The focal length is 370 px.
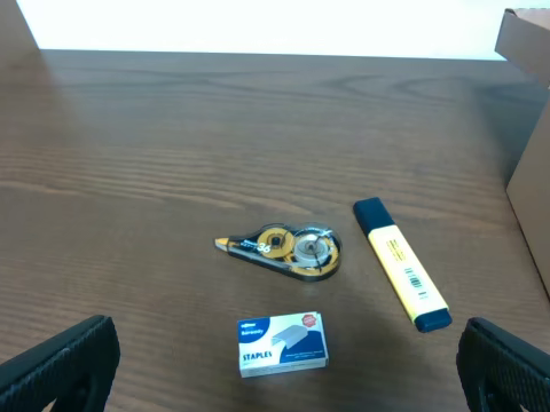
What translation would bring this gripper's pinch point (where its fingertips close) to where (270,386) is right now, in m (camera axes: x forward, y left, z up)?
(0.124, 0.004, -0.073)

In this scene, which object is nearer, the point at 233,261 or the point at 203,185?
the point at 233,261

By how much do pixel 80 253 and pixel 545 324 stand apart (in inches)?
13.52

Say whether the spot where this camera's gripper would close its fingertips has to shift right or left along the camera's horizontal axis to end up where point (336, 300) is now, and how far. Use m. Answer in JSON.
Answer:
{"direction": "right", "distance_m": 0.041}

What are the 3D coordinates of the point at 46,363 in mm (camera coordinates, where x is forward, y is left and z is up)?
(70, 43, -29)

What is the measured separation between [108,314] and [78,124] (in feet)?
0.944

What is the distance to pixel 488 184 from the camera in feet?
1.109

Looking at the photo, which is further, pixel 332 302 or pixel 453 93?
pixel 453 93

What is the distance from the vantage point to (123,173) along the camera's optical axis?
1.244 feet

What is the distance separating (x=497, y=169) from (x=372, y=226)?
16.1cm

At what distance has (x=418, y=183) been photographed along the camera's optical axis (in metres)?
0.344

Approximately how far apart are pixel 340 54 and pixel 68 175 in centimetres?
41.6

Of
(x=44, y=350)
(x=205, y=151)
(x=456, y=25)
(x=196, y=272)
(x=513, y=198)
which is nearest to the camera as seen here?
(x=44, y=350)

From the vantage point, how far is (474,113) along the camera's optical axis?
0.429 metres

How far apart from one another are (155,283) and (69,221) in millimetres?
115

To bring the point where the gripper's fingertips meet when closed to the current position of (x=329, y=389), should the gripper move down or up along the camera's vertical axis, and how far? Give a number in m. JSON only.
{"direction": "down", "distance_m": 0.074}

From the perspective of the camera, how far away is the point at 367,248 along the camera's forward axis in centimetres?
29.1

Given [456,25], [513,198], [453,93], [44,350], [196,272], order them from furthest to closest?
[456,25], [453,93], [513,198], [196,272], [44,350]

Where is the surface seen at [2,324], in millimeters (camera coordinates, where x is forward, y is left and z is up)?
(260, 188, -82)

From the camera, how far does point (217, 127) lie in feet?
1.422

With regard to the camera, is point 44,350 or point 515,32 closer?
point 44,350

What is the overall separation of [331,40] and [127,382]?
20.38 inches

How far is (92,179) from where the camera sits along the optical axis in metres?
0.374

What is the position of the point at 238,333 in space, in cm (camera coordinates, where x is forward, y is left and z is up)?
(22.9, 2.2, -7.9)

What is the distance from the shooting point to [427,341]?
0.233 meters

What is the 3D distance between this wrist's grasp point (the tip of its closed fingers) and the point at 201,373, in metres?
0.156

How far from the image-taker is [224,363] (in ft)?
0.758
